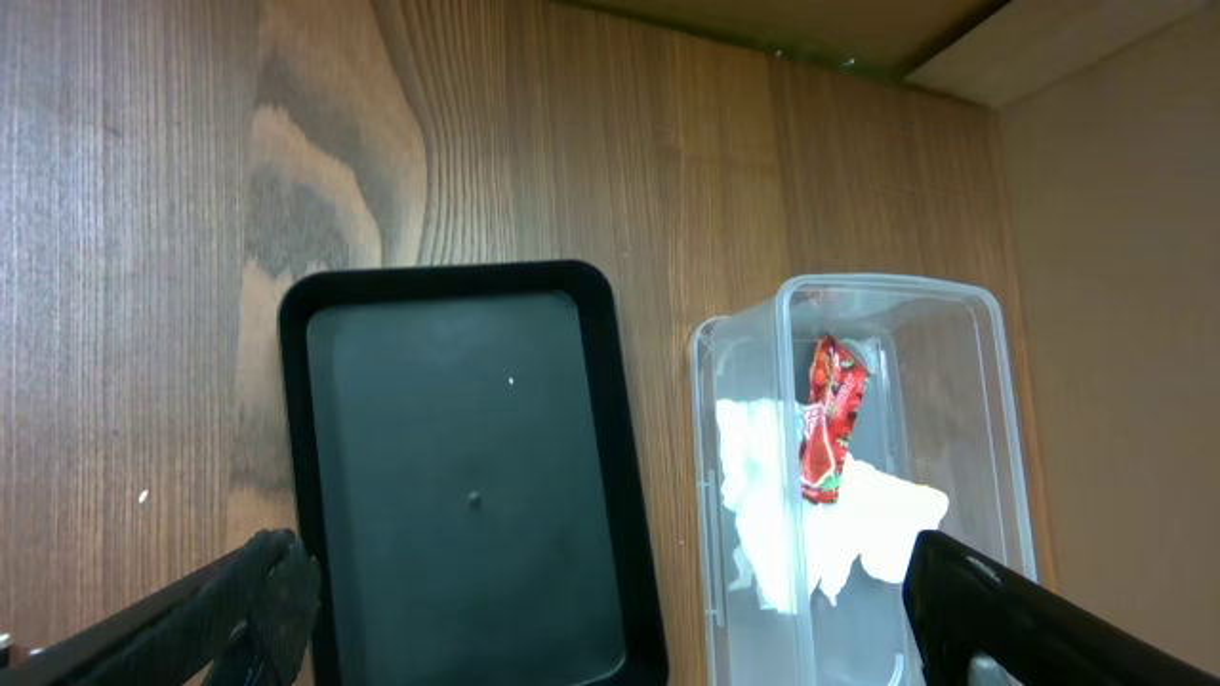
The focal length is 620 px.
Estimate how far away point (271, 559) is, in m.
0.085
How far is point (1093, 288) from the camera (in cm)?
52.2
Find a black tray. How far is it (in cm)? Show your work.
Position in the image: (454, 387)
Edges: (298, 498), (636, 463)
Size in pixels = √((636 − 298)² + (498 − 463)²) = 340 px
Physical size ≈ 19.8 cm
Depth = focal length × physical size / size in pixels = 620 × 19.8 / 340 = 36.1 cm
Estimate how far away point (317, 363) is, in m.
0.352
